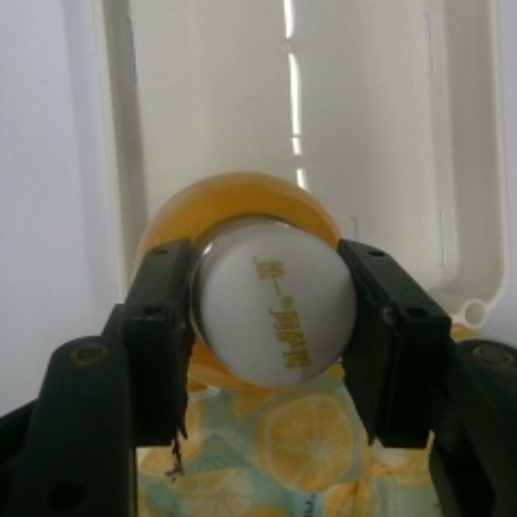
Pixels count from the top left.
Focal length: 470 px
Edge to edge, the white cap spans 31 mm.
